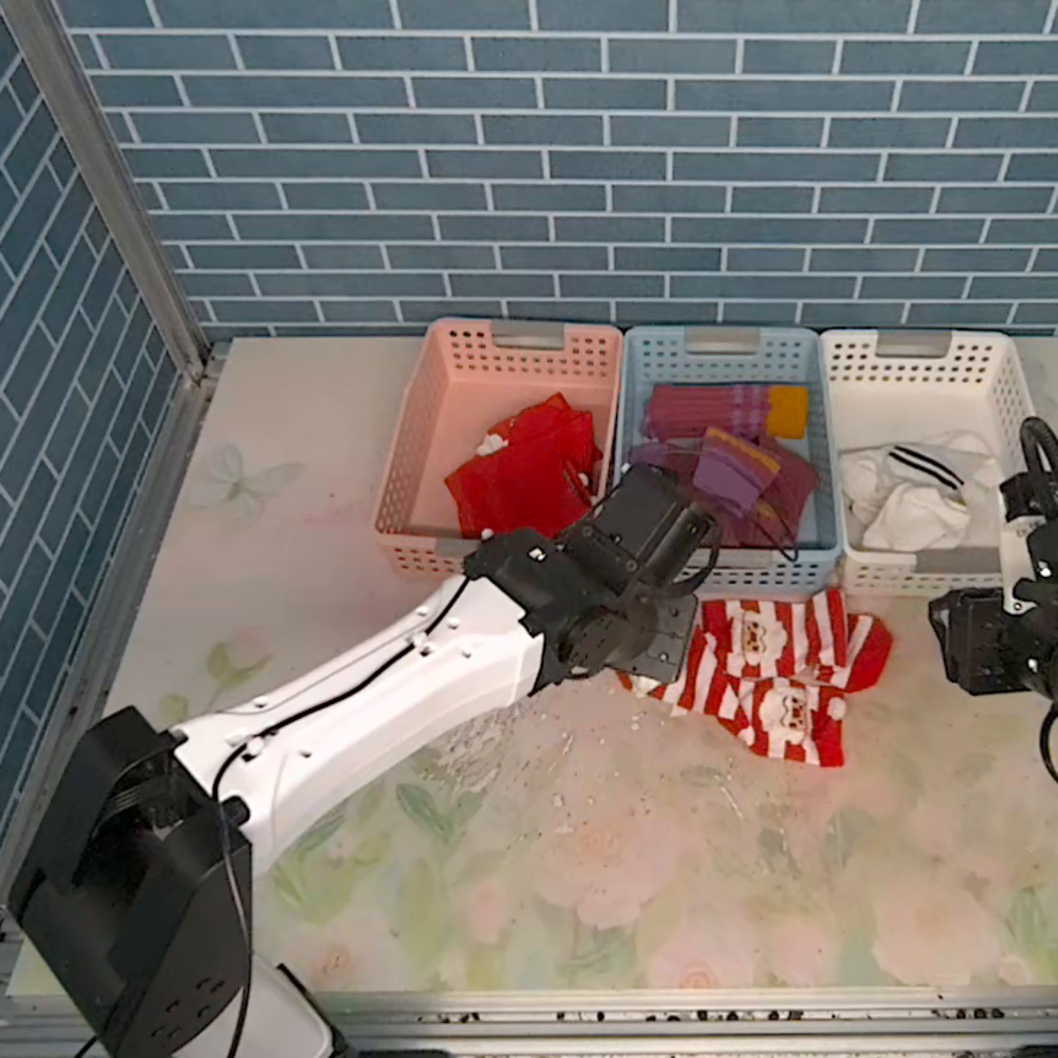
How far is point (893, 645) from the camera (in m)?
0.975
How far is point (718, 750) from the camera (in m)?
0.926
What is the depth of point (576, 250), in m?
1.159
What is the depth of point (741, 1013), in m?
0.824
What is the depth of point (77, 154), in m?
1.030
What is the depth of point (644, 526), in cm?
63.8
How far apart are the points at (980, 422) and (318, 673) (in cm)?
85.5
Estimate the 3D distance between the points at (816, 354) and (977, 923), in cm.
55.7
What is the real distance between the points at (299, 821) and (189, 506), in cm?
72.1
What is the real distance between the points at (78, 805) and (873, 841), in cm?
62.4
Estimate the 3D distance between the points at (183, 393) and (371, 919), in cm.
69.1
